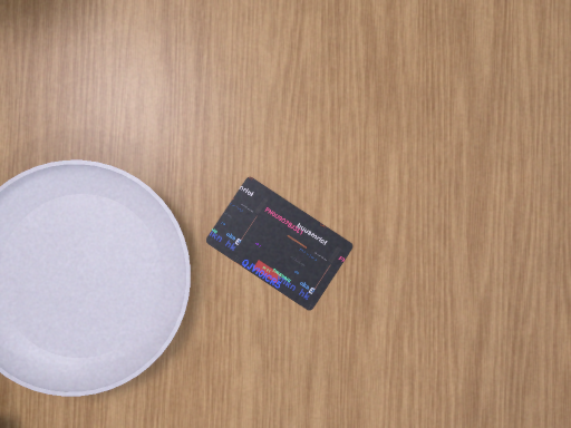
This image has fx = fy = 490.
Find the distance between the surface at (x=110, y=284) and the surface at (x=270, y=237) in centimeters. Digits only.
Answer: 11
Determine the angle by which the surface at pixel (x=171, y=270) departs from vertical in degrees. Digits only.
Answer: 69
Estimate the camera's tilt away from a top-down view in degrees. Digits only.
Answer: 2
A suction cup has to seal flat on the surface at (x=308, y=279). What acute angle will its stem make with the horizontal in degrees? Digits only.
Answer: 90
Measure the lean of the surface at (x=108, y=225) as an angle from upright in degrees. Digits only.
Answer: 90
